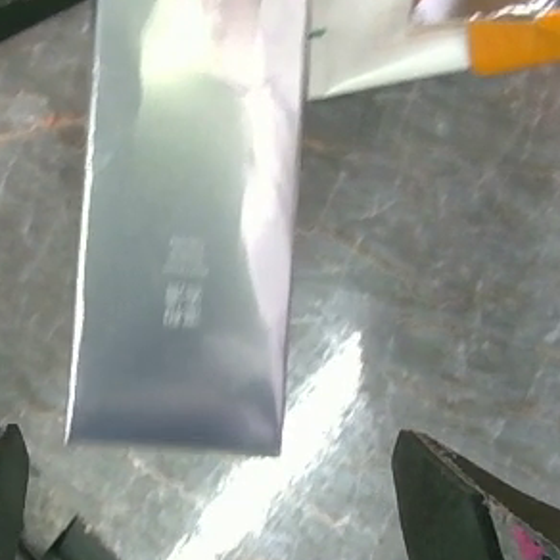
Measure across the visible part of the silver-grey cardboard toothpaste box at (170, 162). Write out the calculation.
Real size ~ 4.4 cm
Edge pixels: (89, 157), (298, 171)
Size in the image = sqrt((298 - 89)**2 + (171 - 157)**2) = 209 px
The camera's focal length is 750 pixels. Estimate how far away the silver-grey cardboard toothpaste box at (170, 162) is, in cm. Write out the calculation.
Depth = focal length * real size / size in the image = 750 * 4.4 / 209 = 15.8 cm
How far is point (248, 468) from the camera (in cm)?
29.3
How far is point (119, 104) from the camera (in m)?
0.16
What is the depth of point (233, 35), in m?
0.16
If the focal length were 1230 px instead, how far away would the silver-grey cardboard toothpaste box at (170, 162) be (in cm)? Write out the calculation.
Depth = focal length * real size / size in the image = 1230 * 4.4 / 209 = 25.9 cm
